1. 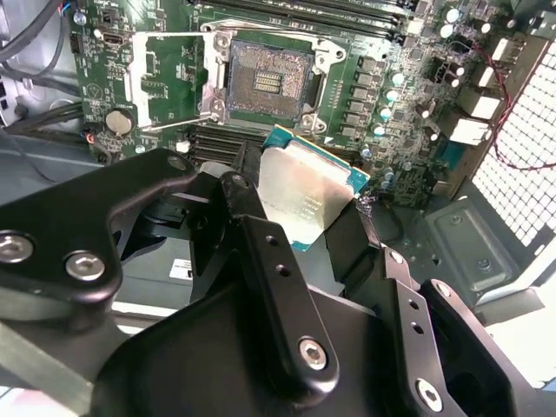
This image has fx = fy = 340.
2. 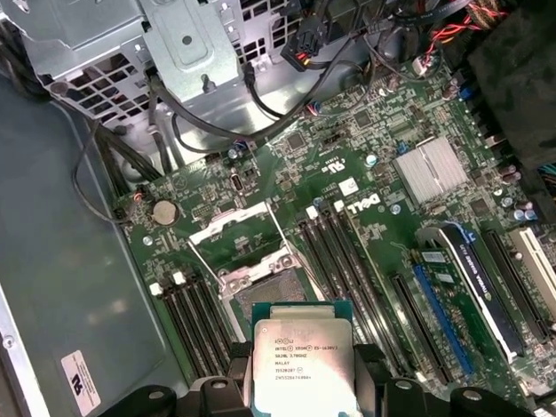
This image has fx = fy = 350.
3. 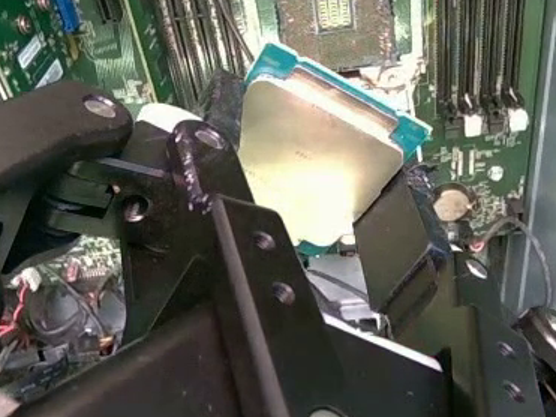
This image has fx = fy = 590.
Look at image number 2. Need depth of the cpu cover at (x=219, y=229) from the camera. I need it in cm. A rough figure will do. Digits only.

29

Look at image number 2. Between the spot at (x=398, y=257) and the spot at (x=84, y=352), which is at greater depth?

spot at (x=398, y=257)

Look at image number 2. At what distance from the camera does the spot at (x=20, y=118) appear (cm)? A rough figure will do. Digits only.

23

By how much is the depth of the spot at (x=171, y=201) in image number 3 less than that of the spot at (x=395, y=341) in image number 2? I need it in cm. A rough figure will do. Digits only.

17

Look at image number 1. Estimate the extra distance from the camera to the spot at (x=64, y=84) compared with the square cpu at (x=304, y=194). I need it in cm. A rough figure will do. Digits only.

13

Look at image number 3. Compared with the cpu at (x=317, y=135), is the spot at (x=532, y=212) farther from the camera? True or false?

true

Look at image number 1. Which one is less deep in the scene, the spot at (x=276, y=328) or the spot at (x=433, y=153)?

spot at (x=276, y=328)

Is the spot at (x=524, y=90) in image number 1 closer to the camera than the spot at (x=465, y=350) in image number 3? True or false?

false

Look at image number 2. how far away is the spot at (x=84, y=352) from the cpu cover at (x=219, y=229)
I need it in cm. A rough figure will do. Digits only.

13

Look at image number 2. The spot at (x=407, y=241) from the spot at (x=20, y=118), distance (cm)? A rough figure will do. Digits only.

29

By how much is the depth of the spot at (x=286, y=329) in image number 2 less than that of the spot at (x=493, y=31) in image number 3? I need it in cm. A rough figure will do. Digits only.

11

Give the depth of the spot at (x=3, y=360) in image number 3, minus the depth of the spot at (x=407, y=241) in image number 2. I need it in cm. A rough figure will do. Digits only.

6

